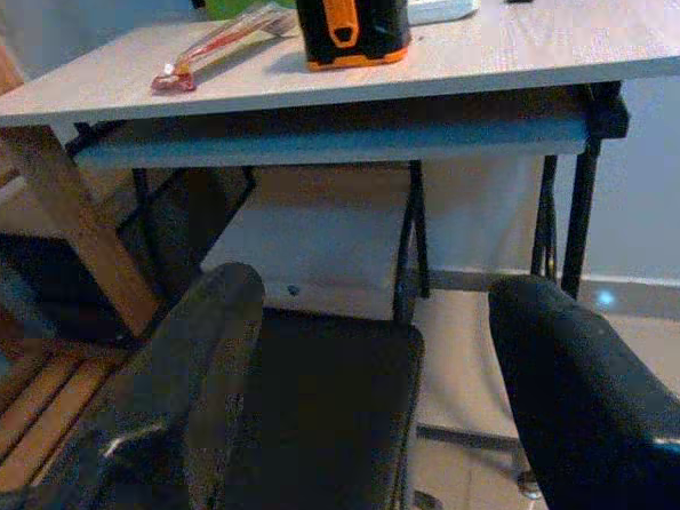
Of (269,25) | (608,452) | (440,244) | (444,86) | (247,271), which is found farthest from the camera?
(440,244)

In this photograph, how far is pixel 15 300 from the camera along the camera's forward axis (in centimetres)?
94.5

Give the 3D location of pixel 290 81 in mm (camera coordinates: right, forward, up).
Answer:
(-39, 360, 135)

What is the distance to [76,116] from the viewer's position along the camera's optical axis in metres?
0.423

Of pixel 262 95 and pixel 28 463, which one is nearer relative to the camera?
pixel 262 95

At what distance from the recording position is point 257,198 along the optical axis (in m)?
0.895

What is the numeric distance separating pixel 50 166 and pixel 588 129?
56.3cm

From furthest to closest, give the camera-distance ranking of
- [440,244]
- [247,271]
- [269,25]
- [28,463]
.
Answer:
[440,244] → [28,463] → [269,25] → [247,271]

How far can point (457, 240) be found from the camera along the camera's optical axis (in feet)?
3.120

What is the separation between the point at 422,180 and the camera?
84.9cm

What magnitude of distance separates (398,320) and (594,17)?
440 millimetres

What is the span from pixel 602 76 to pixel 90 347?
0.960 m

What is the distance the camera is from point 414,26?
0.414 meters

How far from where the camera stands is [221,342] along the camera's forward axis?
70mm

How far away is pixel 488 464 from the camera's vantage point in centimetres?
81.7

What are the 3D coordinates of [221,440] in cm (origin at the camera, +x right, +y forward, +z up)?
(-1.8, 7.0, -2.8)

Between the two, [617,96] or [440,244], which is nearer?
[617,96]

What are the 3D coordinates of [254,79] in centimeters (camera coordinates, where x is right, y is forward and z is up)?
(-7.2, 38.5, 14.7)

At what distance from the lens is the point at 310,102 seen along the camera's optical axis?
0.341 m

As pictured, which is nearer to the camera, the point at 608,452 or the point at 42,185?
the point at 608,452

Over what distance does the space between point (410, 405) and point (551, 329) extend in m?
0.480

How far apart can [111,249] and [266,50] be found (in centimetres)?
38.5
